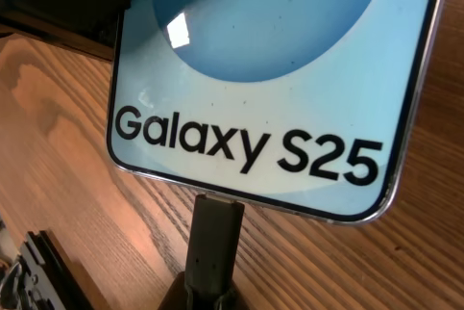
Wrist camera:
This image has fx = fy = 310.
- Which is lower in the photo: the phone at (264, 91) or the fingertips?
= the fingertips
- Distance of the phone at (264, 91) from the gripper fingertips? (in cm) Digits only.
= 6.1
